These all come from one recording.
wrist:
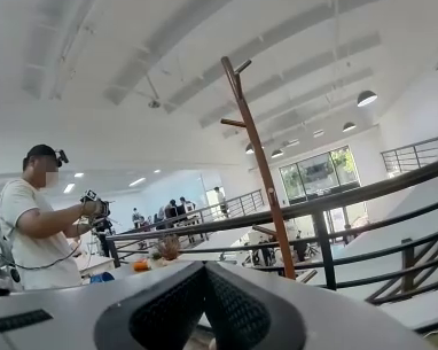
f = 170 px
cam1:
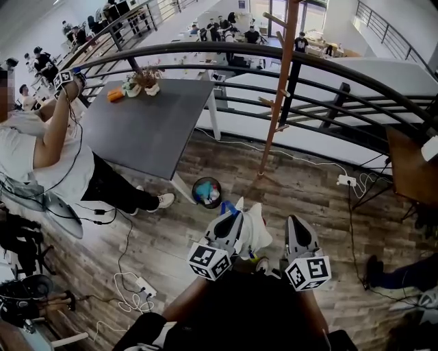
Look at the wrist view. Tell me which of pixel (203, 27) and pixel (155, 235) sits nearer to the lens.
pixel (155, 235)
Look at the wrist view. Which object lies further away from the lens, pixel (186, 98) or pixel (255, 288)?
pixel (186, 98)
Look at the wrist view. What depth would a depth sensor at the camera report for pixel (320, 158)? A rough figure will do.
6.2 m
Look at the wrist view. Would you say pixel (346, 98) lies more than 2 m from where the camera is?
yes
